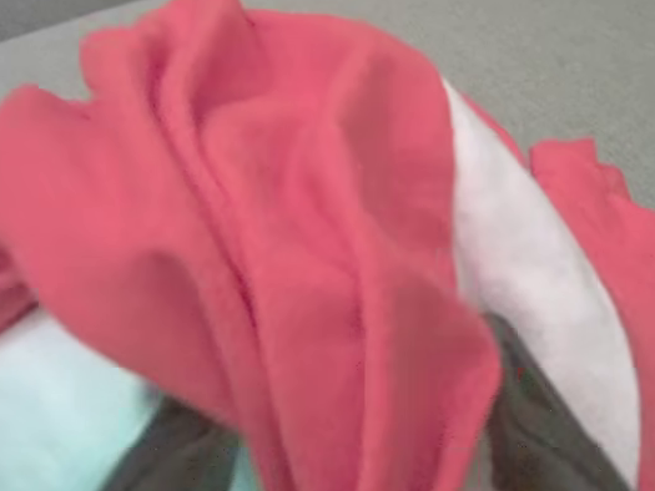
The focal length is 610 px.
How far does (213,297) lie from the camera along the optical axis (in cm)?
7.4

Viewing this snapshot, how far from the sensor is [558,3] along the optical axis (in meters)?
0.355

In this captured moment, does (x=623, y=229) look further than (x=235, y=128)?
Yes

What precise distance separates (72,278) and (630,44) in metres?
0.344

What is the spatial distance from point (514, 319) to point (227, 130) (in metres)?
0.054

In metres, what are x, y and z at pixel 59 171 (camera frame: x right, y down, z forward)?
(-0.036, -0.010, 0.083)

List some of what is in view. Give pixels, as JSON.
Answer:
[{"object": "garment", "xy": [257, 182]}]

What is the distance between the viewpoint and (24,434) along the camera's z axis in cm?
9.7

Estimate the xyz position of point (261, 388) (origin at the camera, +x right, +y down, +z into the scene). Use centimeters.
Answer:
(-0.8, 1.7, 7.3)

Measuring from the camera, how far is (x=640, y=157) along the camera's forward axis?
0.264 metres

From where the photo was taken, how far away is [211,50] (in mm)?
100

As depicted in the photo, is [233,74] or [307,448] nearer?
[307,448]

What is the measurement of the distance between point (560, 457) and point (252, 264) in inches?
1.79

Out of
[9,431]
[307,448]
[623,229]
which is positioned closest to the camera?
[307,448]

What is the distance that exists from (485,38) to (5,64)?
0.229m

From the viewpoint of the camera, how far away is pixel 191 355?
7.5 cm

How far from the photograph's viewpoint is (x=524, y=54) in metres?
0.309

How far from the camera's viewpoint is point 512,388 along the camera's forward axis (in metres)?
0.084
